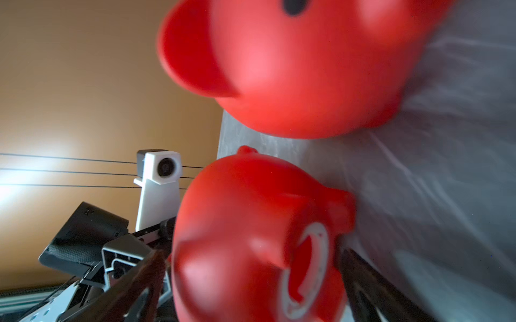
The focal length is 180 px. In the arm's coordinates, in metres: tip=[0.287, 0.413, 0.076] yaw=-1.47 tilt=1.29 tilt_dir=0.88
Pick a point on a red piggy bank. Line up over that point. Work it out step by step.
Red piggy bank: at (260, 223)
Where the gripper would land: (343, 252)
Gap right in the image ~ 0.029 m, ignoring height (the point only appears left of the landing spot because of the viewpoint)
Gap up in the image ~ 0.018 m
Image right, in the arm's axes = (cos(yaw), sin(yaw)) = (cos(-1.47), sin(-1.47)) = (0.101, -0.995)
Image up, in the arm's axes = (-sin(yaw), cos(yaw)) = (0.995, 0.101)
Move = gap right * image right + gap up * image up = 0.029 * (0.101, -0.995) + 0.018 * (0.995, 0.101) = (0.021, -0.027) m
New position = tip + move = (0.287, 0.413) + (0.021, -0.027) = (0.308, 0.386) m
Length of the move = sqrt(0.021**2 + (-0.027)**2) = 0.034 m
Already lined up (within 0.02 m)? 0.034 >= 0.02, so no
